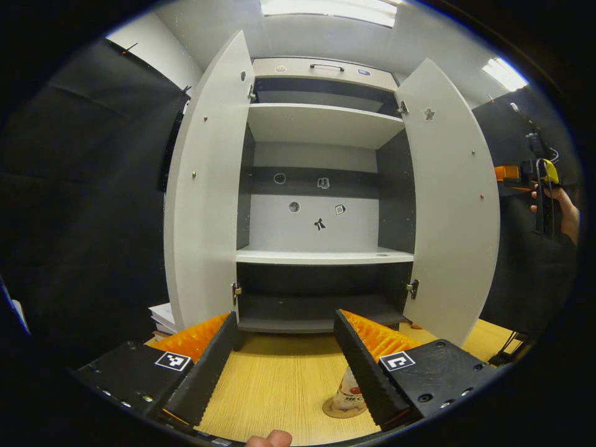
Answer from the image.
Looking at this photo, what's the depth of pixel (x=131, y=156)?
approximately 57.4 centimeters
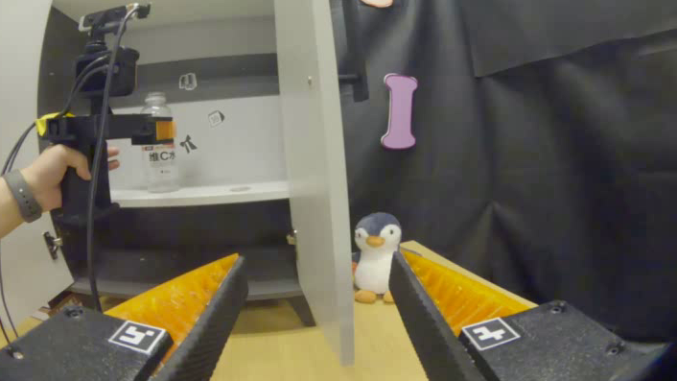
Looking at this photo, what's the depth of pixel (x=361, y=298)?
approximately 75.5 centimeters
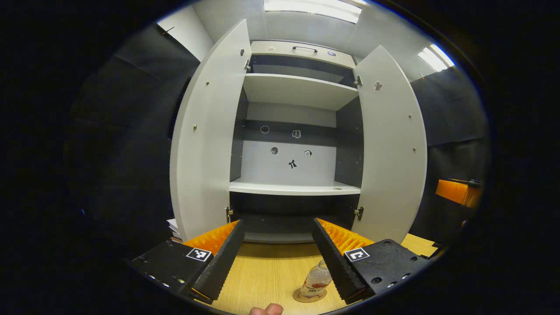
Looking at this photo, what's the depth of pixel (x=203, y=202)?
approximately 21.2 centimeters
